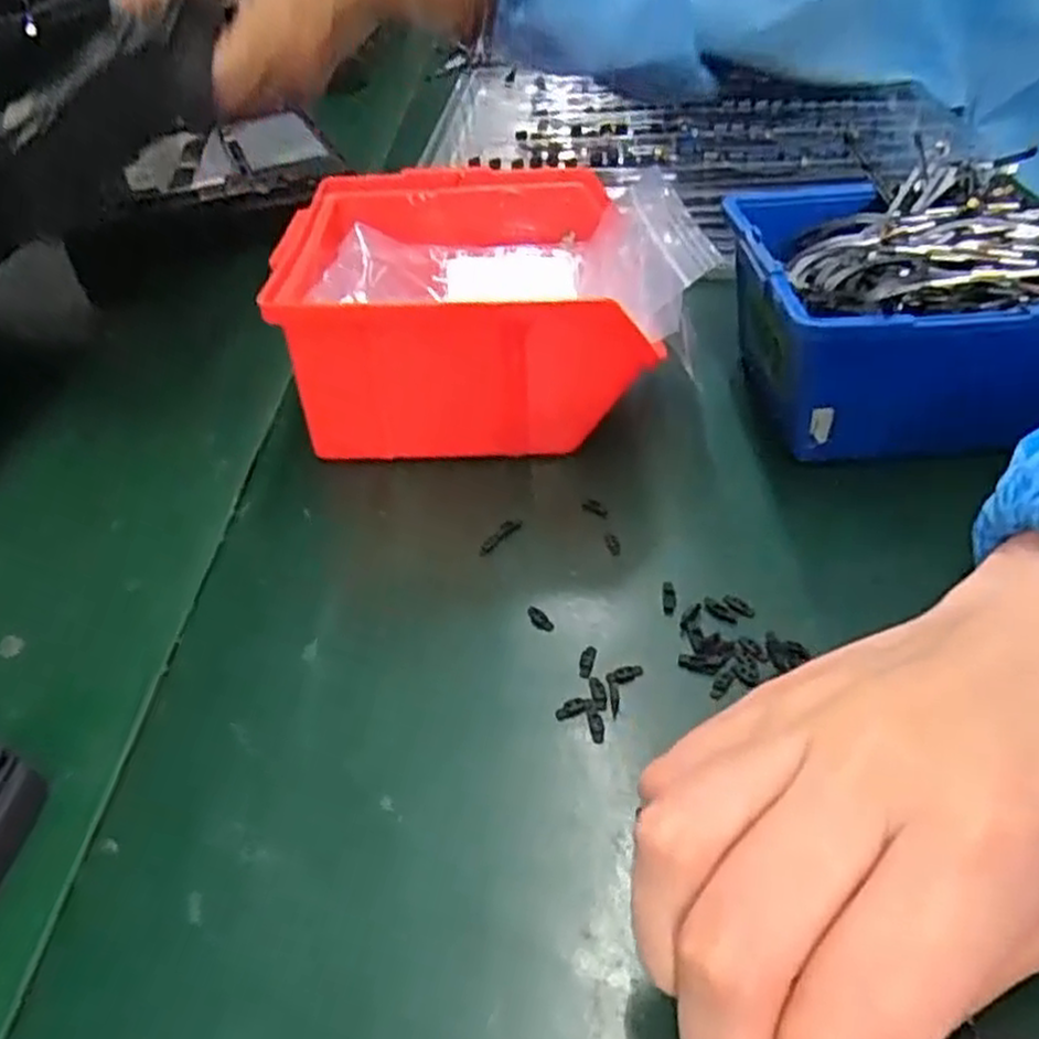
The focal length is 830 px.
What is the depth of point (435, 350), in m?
0.297
